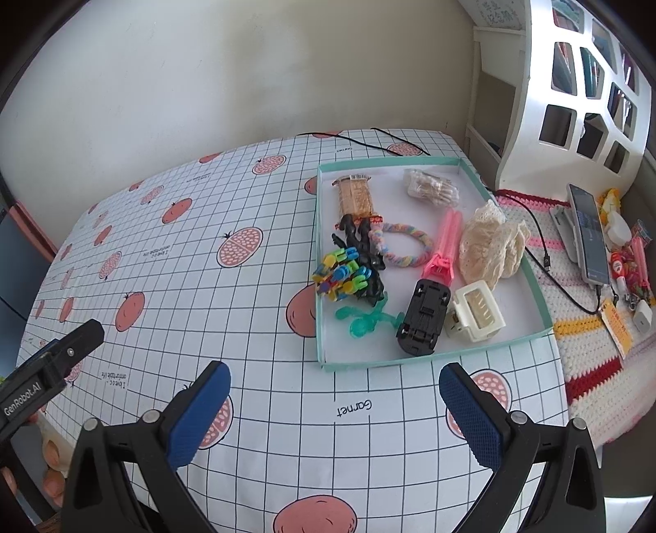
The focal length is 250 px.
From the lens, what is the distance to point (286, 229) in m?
0.324

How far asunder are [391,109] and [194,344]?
2.058 ft

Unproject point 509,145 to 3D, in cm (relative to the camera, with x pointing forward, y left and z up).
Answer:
(26.1, -26.2, 21.3)

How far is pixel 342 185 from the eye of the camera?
0.318m

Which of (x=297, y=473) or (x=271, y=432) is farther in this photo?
(x=271, y=432)

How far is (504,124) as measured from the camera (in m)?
0.420

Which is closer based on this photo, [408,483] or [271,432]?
[408,483]

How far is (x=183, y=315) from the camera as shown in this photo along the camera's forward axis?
27.2 cm

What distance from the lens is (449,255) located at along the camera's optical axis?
0.779 feet

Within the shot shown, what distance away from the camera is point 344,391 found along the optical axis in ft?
0.683

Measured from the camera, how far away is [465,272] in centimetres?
24.1

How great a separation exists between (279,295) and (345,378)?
11.4 centimetres

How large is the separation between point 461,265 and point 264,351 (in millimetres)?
221

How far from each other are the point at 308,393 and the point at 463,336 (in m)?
0.154

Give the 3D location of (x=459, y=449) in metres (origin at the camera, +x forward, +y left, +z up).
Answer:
(0.164, -0.109, -0.137)

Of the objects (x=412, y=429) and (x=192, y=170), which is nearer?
(x=412, y=429)

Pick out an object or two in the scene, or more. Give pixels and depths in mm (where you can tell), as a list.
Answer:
- white hair clip (478, 316): 203 mm
- checked tablecloth (246, 312): 264 mm
- tray (537, 304): 203 mm
- black toy car (424, 318): 207 mm
- rope ring (404, 246)

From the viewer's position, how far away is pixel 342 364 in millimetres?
197
